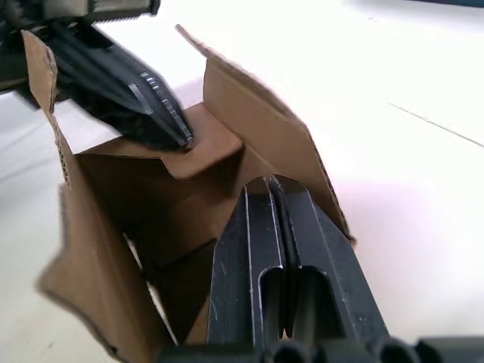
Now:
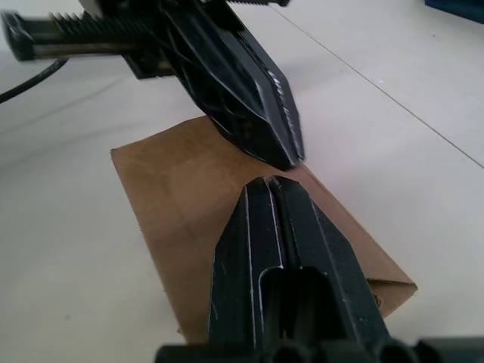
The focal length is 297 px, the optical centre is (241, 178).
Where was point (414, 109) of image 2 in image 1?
[360, 87]
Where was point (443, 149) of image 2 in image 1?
[393, 117]
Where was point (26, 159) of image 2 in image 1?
out of view
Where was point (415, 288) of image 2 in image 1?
[351, 238]
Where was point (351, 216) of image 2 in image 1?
hidden
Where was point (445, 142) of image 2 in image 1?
[393, 111]
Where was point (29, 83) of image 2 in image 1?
out of view
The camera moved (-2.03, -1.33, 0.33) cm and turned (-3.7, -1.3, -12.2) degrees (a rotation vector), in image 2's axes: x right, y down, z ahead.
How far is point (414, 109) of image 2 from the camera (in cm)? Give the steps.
In image 1: (360, 87)
Lens distortion: small
Without the rotation = (360, 87) rotated by (3.7, 1.3, 12.2) degrees = (389, 94)
Parallax in x = 389 - 414 = -25 px
Pixels from centre = 389 - 241 = 148 px
Depth = (focal length * move right - pixels from centre * move ahead) / parallax = (297 * (-2.03) - 148 * 0.33) / (-25) = (-602.91 - 48.84) / (-25) = -651.75 / (-25) = 26.1 cm
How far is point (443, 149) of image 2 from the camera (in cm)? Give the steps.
In image 1: (393, 117)
Lens distortion: small
Without the rotation = (393, 117) rotated by (3.7, 1.3, 12.2) degrees = (415, 131)
Parallax in x = 415 - 443 = -28 px
Pixels from centre = 415 - 241 = 174 px
Depth = (focal length * move right - pixels from centre * move ahead) / parallax = (297 * (-2.03) - 174 * 0.33) / (-28) = (-602.91 - 57.42) / (-28) = -660.33 / (-28) = 23.6 cm
